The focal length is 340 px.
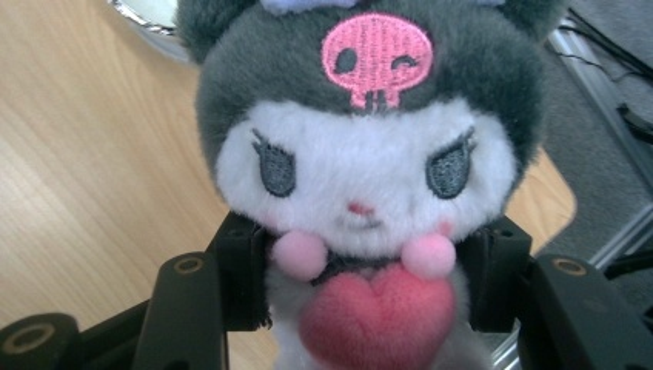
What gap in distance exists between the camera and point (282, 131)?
65mm

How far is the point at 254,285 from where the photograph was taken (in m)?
0.07

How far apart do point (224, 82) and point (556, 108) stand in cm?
115.1

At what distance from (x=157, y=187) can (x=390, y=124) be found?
0.28 metres

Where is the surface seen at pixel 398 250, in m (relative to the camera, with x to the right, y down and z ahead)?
(0.015, 0.014, 0.070)

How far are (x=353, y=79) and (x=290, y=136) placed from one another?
0.02 meters

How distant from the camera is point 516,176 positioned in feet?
0.23

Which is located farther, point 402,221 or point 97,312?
point 97,312

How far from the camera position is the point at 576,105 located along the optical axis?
38.29 inches

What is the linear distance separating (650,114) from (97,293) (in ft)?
4.69

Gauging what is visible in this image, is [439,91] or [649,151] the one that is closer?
[439,91]

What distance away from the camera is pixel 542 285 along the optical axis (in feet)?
0.21

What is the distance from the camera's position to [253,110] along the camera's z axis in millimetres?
65

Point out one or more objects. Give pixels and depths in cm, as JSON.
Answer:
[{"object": "plush toy", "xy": [358, 154], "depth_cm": 6.3}]

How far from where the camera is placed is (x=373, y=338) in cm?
6.3

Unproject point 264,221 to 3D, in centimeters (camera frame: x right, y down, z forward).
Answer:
(-1.4, 0.8, 7.4)

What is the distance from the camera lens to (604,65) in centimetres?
98.3

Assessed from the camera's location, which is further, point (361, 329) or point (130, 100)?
point (130, 100)
